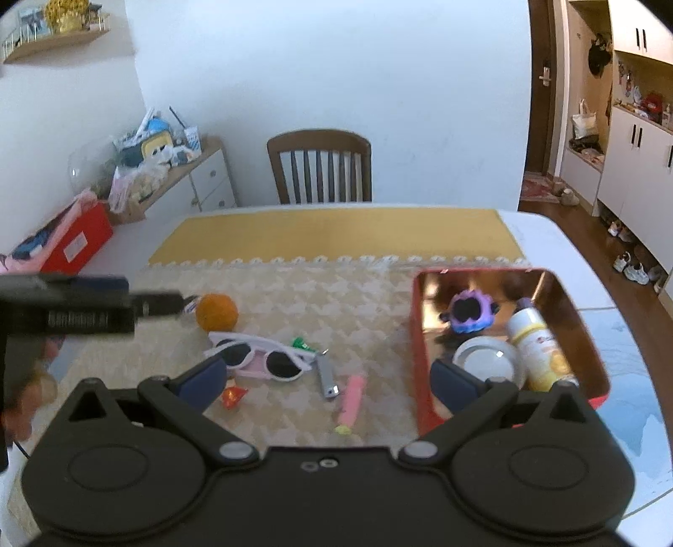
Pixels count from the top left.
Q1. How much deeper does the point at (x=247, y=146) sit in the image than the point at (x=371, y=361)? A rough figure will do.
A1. Roughly 85 centimeters farther from the camera.

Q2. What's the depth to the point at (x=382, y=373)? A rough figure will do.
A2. Estimated at 32 centimeters.

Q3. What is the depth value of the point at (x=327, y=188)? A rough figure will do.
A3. It's roughly 123 centimeters from the lens.

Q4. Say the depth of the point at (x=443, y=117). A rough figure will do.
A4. I'd say 102 centimeters.

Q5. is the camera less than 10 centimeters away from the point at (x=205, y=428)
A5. Yes.

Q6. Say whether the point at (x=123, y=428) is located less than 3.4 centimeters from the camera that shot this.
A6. No.

